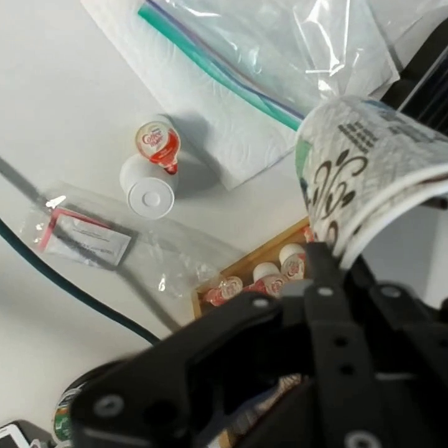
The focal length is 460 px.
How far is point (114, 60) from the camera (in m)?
0.35
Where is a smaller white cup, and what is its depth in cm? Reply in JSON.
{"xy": [148, 184], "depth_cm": 35.5}
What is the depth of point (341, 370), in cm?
8.9
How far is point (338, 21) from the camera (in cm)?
37.1
